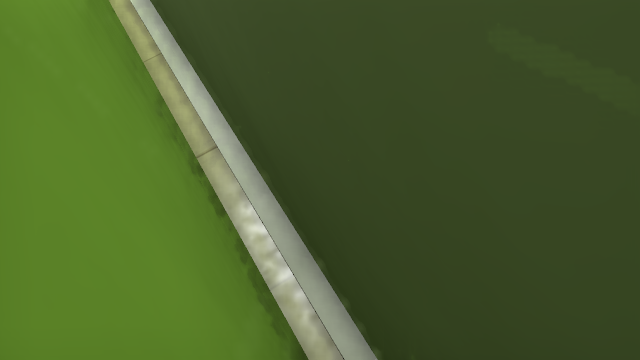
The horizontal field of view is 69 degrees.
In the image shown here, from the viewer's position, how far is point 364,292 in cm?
63.7

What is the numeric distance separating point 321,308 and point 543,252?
94.7 centimetres

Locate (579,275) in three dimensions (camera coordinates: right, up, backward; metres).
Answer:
(0.085, -0.031, -0.154)

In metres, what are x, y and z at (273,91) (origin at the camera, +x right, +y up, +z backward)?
(-0.047, 0.089, -0.467)

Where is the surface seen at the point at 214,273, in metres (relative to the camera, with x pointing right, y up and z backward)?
(-0.086, -0.076, -0.381)

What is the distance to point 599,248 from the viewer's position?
5.40 inches

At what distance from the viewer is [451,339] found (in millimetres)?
348

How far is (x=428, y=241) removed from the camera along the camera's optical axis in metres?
0.28

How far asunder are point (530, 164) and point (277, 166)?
2.151 feet

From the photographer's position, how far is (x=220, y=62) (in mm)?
741

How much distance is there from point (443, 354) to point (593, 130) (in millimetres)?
328

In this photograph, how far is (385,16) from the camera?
0.590ft

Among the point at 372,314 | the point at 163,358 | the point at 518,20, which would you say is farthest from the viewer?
the point at 372,314

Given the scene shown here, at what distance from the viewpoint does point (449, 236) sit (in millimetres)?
241

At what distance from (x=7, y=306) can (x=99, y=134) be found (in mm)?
183

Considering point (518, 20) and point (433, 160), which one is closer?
point (518, 20)

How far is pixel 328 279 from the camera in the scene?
105.8 cm

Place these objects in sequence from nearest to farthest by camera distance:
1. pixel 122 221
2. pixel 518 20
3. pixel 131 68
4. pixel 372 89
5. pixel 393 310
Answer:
pixel 518 20, pixel 122 221, pixel 372 89, pixel 393 310, pixel 131 68

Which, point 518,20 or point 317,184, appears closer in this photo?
point 518,20

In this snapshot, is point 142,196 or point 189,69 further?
point 189,69

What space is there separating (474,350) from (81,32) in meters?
0.42

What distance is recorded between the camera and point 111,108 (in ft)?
1.13

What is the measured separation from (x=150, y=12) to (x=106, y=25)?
2.939ft
